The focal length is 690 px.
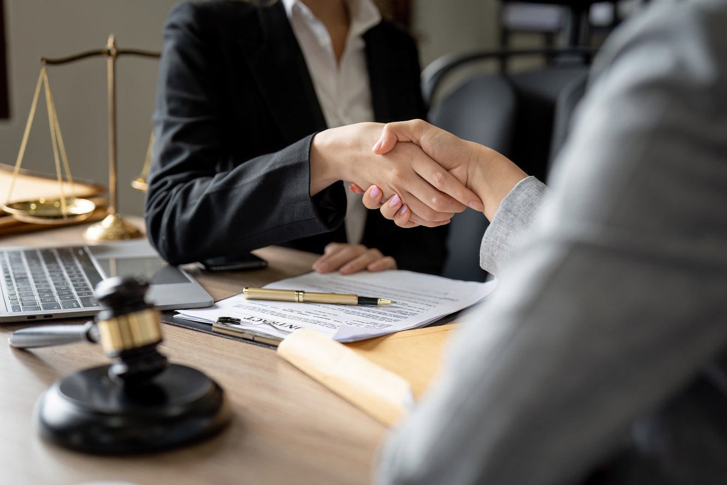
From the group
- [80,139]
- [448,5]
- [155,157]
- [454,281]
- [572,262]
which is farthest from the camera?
[448,5]

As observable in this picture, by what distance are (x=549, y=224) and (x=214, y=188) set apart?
30.2 inches

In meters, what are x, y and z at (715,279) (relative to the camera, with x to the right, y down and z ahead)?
(0.18, 0.02, 0.35)

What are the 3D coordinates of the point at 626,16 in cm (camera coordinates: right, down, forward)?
(182, -157, 478)

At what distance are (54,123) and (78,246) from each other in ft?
1.06

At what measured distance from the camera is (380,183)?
993 millimetres

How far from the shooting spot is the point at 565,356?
1.17ft

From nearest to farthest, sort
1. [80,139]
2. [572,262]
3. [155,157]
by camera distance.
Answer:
1. [572,262]
2. [155,157]
3. [80,139]

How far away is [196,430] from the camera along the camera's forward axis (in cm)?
53

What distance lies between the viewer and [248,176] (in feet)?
3.36

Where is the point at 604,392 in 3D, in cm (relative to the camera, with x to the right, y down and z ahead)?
(13, 8, 36)

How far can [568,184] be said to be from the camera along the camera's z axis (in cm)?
37

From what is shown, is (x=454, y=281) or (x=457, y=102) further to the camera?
(x=457, y=102)

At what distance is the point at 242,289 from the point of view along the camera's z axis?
0.97 m

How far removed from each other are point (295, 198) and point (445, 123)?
74cm

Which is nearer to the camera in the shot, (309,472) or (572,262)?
(572,262)

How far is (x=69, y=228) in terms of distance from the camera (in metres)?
1.37

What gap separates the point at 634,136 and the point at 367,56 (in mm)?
1223

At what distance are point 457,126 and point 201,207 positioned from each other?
2.38ft

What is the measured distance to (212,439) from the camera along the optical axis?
0.54 meters

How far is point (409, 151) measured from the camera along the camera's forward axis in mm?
945

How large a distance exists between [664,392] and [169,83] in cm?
109

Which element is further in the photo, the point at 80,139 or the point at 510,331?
the point at 80,139
